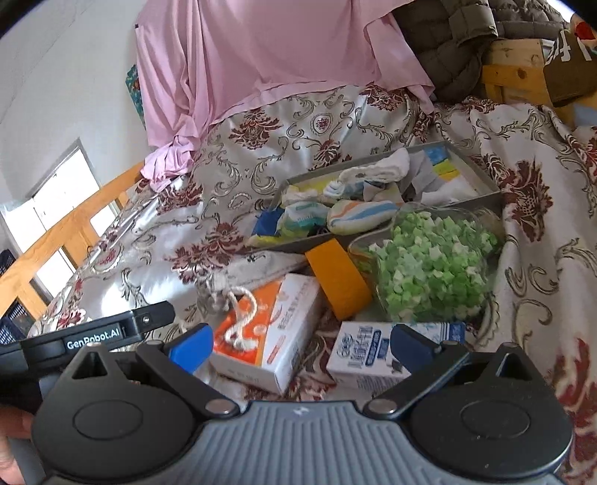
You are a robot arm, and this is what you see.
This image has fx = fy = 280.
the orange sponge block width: 4.0 cm.
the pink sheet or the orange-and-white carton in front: The orange-and-white carton.
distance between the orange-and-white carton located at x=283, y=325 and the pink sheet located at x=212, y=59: 111.3 cm.
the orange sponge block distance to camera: 26.5 cm.
